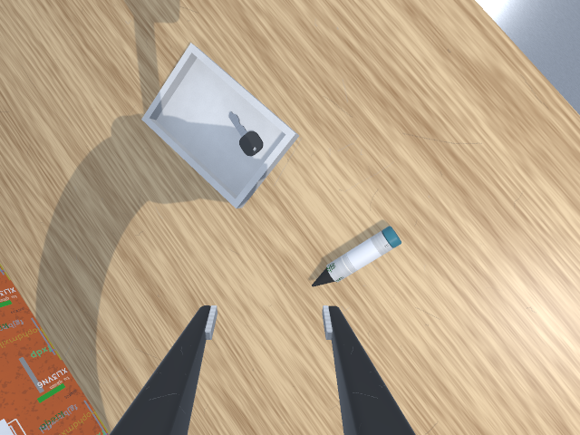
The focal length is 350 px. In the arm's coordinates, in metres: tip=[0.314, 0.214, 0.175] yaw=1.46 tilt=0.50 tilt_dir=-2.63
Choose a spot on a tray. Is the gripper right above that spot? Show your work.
Tray: at (210, 130)
Where the gripper would land: (334, 242)
Error right in the picture ≈ -0.129 m
Error up in the picture ≈ 0.108 m
Picture right, in the arm's axes = (cos(yaw), sin(yaw)) = (cos(1.46), sin(1.46)) = (0.111, 0.994)
Picture up, in the arm's axes = (-sin(yaw), cos(yaw)) = (-0.994, 0.111)
Move = error right × picture right + error up × picture up = -0.129 × (0.111, 0.994) + 0.108 × (-0.994, 0.111) = (-0.122, -0.116) m
New position = tip + move = (0.314, 0.214) + (-0.122, -0.116) = (0.192, 0.098) m
Length of the move = √((-0.122)² + (-0.116)²) = 0.168 m
Lined up (within 0.02 m)? 0.168 ≥ 0.02, so no
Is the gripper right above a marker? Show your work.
Marker: at (359, 256)
Where the gripper would land: (334, 242)
Error right in the picture ≈ 0.024 m
Error up in the picture ≈ -0.008 m
Picture right, in the arm's axes = (cos(yaw), sin(yaw)) = (cos(1.46), sin(1.46)) = (0.111, 0.994)
Picture up, in the arm's axes = (-sin(yaw), cos(yaw)) = (-0.994, 0.111)
Move = error right × picture right + error up × picture up = 0.024 × (0.111, 0.994) + (-0.008) × (-0.994, 0.111) = (0.011, 0.023) m
New position = tip + move = (0.314, 0.214) + (0.011, 0.023) = (0.325, 0.237) m
Length of the move = √(0.011² + 0.023²) = 0.025 m
Lined up (within 0.02 m)? 0.025 ≥ 0.02, so no
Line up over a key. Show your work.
Key: at (246, 138)
Where the gripper would land: (334, 242)
Error right in the picture ≈ -0.087 m
Error up in the picture ≈ 0.099 m
Picture right, in the arm's axes = (cos(yaw), sin(yaw)) = (cos(1.46), sin(1.46)) = (0.111, 0.994)
Picture up, in the arm's axes = (-sin(yaw), cos(yaw)) = (-0.994, 0.111)
Move = error right × picture right + error up × picture up = -0.087 × (0.111, 0.994) + 0.099 × (-0.994, 0.111) = (-0.108, -0.075) m
New position = tip + move = (0.314, 0.214) + (-0.108, -0.075) = (0.206, 0.139) m
Length of the move = √((-0.108)² + (-0.075)²) = 0.131 m
Lined up already (within 0.02 m)? 0.131 ≥ 0.02, so no
